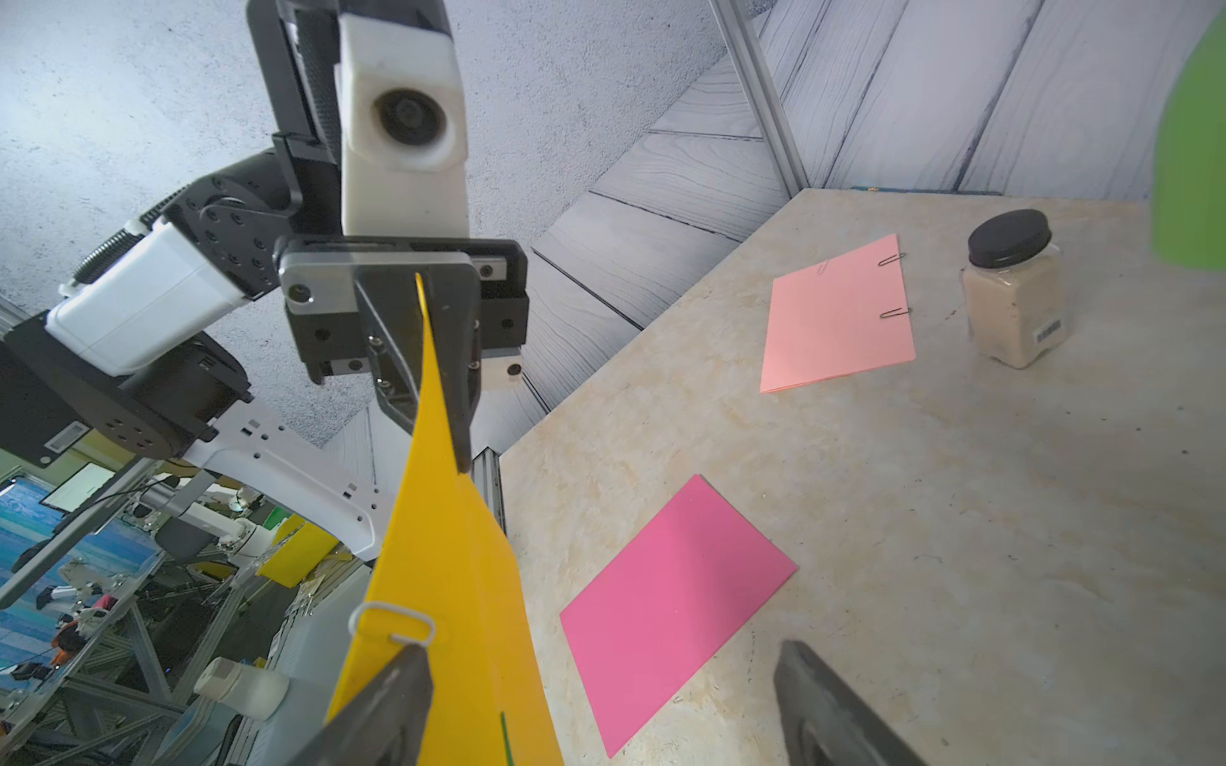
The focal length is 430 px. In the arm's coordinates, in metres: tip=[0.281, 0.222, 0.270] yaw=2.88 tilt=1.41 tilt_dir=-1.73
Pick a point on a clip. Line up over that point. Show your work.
Clip: at (372, 604)
Going straight down, the gripper lands: below the picture
Error right in the picture ≈ -0.030 m
Error up in the picture ≈ 0.001 m
Picture right, in the arm's axes = (cos(yaw), sin(yaw)) = (cos(2.88), sin(2.88)) = (-0.966, 0.259)
Picture up, in the arm's axes = (-sin(yaw), cos(yaw)) = (-0.259, -0.966)
Move = error right × picture right + error up × picture up = -0.030 × (-0.966, 0.259) + 0.001 × (-0.259, -0.966) = (0.029, -0.009) m
Goal = tip + move = (0.281, 0.222) + (0.029, -0.009) = (0.310, 0.213) m
Length of the move = √(0.029² + (-0.009)²) = 0.030 m
Lined up already (within 0.02 m)? 0.030 ≥ 0.02, so no
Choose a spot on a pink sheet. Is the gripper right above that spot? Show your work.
Pink sheet: at (700, 570)
Going straight down, the gripper lands: below the picture
Error right in the picture ≈ -0.068 m
Error up in the picture ≈ 0.182 m
Picture right, in the arm's axes = (cos(yaw), sin(yaw)) = (cos(2.88), sin(2.88)) = (-0.966, 0.259)
Picture up, in the arm's axes = (-sin(yaw), cos(yaw)) = (-0.259, -0.966)
Move = error right × picture right + error up × picture up = -0.068 × (-0.966, 0.259) + 0.182 × (-0.259, -0.966) = (0.019, -0.193) m
Goal = tip + move = (0.281, 0.222) + (0.019, -0.193) = (0.300, 0.029) m
Length of the move = √(0.019² + (-0.193)²) = 0.194 m
Lined up (within 0.02 m)? 0.194 ≥ 0.02, so no
